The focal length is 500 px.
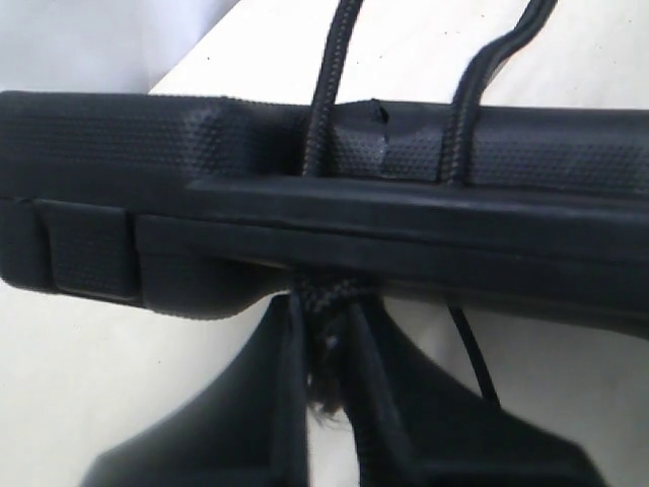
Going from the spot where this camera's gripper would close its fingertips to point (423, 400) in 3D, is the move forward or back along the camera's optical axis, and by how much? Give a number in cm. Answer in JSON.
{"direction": "back", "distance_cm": 4.9}

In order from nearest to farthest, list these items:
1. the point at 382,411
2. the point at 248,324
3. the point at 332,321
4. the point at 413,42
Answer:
the point at 382,411
the point at 332,321
the point at 248,324
the point at 413,42

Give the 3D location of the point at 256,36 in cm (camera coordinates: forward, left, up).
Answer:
(43.8, 5.8, 16.1)

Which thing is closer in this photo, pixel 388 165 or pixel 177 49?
pixel 388 165

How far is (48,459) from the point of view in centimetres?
30.7

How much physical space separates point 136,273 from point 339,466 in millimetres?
187

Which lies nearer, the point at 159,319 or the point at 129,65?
the point at 159,319

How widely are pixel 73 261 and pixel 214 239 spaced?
0.139 ft

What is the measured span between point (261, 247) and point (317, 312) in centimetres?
1.9

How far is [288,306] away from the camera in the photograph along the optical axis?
0.353 feet

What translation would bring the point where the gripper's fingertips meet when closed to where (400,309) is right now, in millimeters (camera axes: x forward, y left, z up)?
(171, -43, -20)

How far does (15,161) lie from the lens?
127mm

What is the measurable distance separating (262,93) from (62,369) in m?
0.245

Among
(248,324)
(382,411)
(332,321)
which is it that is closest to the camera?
(382,411)

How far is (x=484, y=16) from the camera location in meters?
0.376

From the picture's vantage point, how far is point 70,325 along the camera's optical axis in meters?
0.349

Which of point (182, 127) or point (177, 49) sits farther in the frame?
point (177, 49)

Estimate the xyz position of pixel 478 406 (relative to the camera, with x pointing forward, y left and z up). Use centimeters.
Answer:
(6.9, -2.1, -2.5)

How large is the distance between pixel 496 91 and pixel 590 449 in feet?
0.732

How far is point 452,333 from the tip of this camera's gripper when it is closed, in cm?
17.4

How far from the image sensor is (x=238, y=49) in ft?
1.431

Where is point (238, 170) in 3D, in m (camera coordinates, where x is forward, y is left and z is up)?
(0.115, 0.019, 0.011)

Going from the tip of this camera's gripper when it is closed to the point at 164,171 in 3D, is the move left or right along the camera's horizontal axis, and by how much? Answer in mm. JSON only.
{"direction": "left", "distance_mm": 38}

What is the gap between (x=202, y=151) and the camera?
4.41 inches

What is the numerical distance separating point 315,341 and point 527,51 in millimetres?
314

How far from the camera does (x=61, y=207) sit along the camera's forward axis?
125 millimetres

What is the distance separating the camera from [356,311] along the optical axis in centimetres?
10.4
